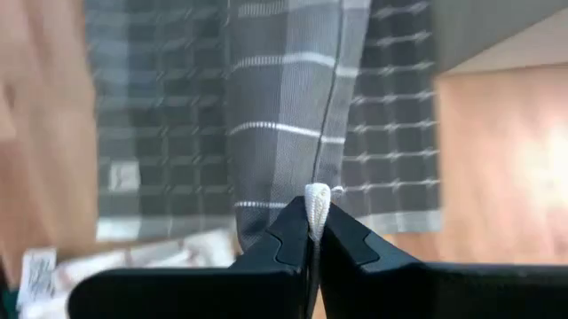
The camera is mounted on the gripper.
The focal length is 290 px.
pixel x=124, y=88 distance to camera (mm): 300
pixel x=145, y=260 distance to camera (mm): 285
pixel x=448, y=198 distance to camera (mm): 317
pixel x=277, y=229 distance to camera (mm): 75
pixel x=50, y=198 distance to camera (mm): 298
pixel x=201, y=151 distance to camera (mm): 304
